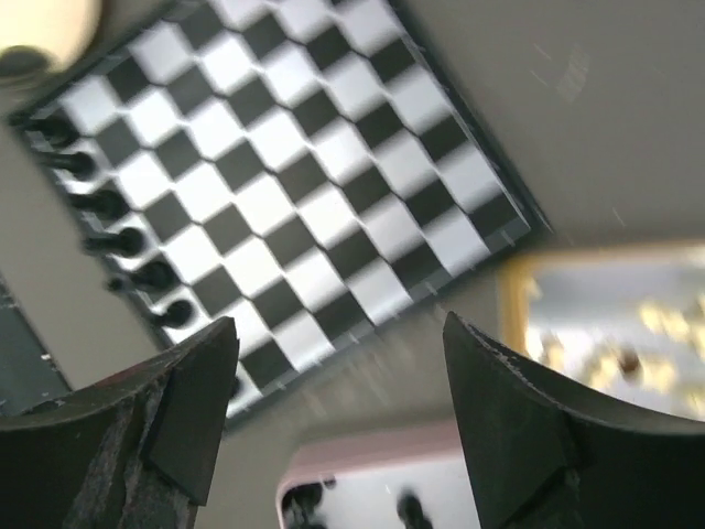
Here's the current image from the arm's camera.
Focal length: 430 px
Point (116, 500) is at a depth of 7.0 cm.
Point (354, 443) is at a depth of 35.3 cm.
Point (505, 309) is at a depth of 33.6 cm.
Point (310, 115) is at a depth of 33.1 cm.
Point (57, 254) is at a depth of 36.8 cm.
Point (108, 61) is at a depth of 33.5 cm.
